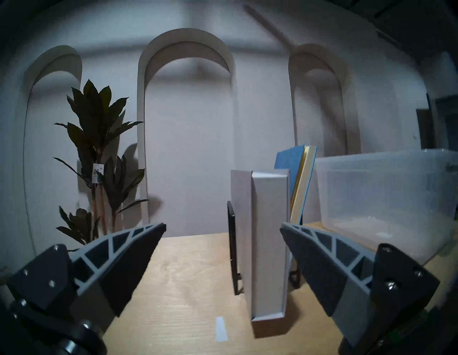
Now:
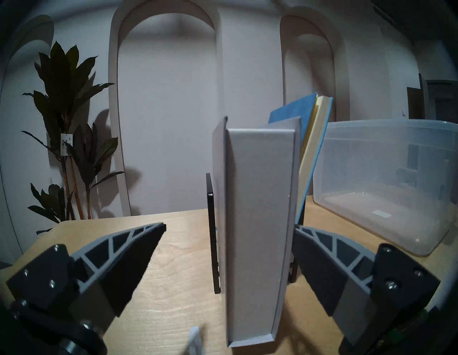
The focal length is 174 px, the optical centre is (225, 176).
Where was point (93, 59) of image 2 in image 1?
[125, 99]
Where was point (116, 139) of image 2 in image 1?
[143, 170]
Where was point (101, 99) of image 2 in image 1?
[130, 134]
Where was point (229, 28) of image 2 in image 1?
[243, 70]
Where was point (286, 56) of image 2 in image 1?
[295, 92]
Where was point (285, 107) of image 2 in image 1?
[287, 151]
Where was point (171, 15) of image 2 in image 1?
[191, 60]
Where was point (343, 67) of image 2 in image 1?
[351, 98]
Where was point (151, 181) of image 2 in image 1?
[172, 209]
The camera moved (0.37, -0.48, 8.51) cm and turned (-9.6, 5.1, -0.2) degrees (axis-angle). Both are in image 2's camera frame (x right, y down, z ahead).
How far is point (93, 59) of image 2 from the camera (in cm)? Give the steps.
Same point in image 1: (125, 99)
Lens distortion: too large to triangulate
Depth by eye ≈ 75.7 cm
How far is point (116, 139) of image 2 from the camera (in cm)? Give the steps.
Same point in image 1: (143, 170)
Lens distortion: too large to triangulate
Depth by eye ≈ 98.9 cm
